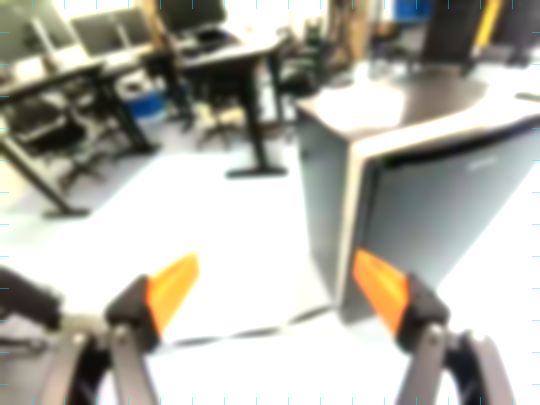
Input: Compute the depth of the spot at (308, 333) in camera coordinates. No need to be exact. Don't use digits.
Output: three feet
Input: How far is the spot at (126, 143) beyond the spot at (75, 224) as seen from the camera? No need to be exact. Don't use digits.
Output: four feet
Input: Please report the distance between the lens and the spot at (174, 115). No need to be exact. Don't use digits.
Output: twelve feet
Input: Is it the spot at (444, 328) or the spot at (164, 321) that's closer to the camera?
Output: the spot at (444, 328)
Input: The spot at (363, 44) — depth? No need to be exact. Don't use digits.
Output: thirteen feet
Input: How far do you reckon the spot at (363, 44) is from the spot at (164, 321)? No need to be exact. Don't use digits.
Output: eighteen feet
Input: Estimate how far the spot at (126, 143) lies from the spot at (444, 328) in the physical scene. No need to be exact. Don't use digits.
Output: thirteen feet
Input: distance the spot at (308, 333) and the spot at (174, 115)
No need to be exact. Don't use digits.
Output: fourteen feet
